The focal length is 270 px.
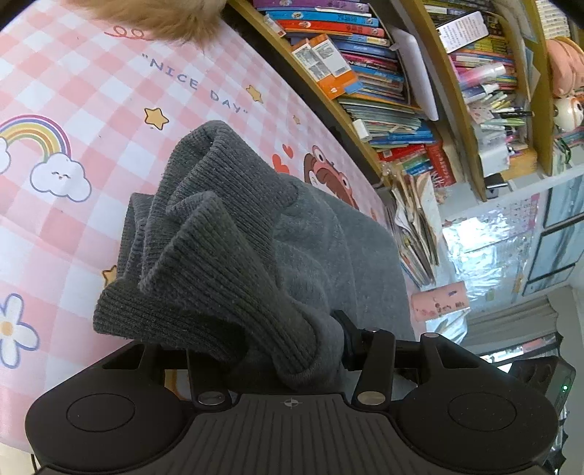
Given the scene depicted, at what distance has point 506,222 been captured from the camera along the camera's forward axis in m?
1.289

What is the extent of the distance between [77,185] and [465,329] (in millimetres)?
3642

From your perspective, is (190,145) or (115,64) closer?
(190,145)

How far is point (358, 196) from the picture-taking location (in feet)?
1.868

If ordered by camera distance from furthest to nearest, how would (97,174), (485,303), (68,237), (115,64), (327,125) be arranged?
1. (485,303)
2. (327,125)
3. (115,64)
4. (97,174)
5. (68,237)

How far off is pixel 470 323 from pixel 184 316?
4049 mm

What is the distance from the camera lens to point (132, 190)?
0.526ft

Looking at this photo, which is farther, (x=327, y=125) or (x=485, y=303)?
(x=485, y=303)

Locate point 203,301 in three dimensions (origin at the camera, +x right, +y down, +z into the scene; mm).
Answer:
(-22, 12, 66)

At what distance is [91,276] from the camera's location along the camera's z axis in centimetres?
12.3

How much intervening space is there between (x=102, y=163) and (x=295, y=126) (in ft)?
1.106

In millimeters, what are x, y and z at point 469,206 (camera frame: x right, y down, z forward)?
(605, -156, 783)

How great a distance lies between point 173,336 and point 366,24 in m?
0.628

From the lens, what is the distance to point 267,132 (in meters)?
0.336

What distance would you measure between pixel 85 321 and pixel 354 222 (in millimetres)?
179

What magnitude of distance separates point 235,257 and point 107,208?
0.425ft

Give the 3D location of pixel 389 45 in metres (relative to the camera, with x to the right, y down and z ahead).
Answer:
(0.214, -0.456, 0.444)

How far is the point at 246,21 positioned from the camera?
380 mm

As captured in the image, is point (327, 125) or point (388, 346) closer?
point (388, 346)

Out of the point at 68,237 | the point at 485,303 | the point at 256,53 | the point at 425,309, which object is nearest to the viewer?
the point at 68,237

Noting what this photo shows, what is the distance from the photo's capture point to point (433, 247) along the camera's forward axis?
2.246 feet

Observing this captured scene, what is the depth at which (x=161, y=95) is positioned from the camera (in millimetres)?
201

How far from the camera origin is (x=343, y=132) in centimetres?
62.4
